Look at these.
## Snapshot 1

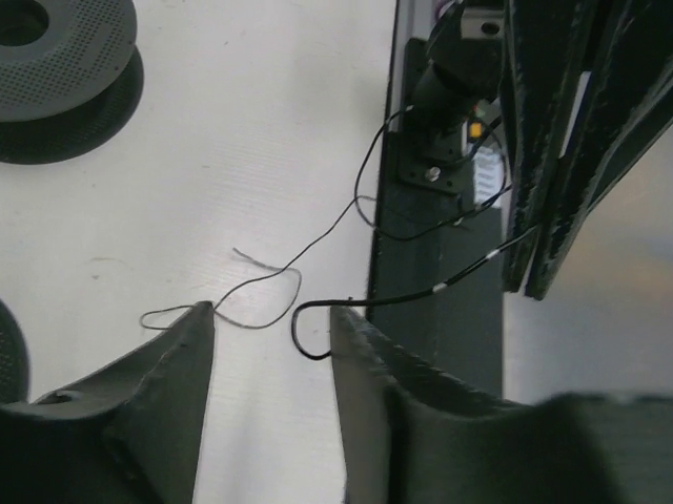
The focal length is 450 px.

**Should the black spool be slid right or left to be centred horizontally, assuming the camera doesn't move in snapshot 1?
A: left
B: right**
B

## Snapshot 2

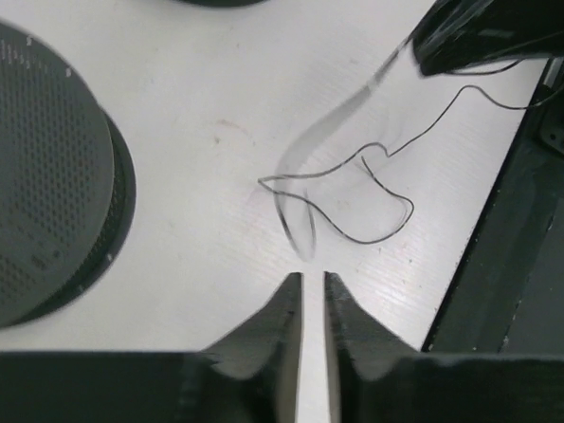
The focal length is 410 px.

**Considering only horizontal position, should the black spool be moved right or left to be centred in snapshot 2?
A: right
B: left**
A

